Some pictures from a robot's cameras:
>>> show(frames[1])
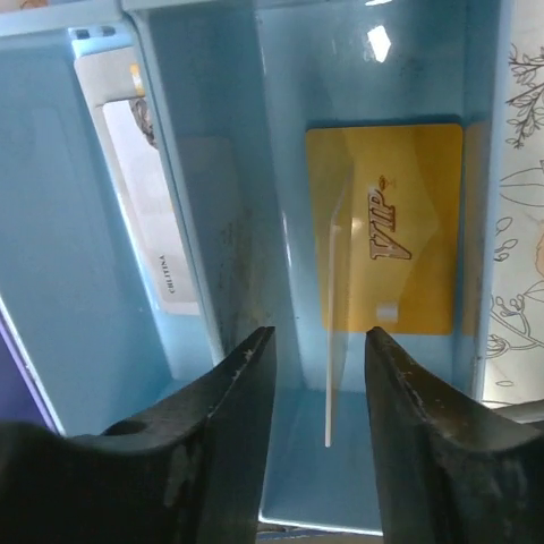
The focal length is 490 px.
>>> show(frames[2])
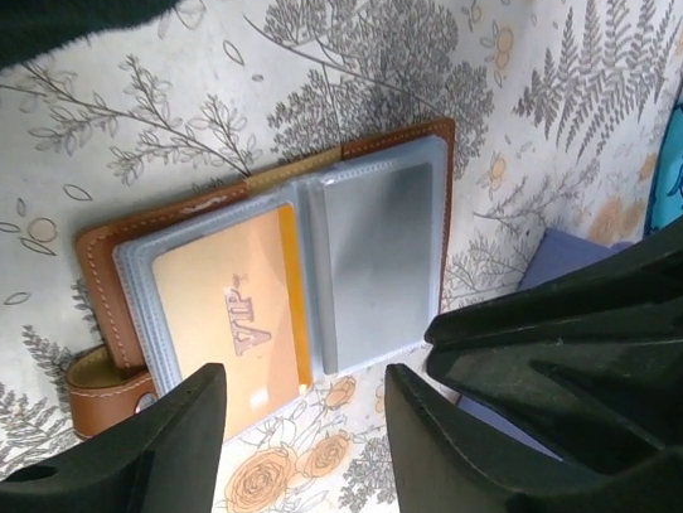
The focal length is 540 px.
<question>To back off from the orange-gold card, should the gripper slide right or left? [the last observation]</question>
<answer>right</answer>
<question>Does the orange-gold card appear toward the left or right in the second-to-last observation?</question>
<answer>right</answer>
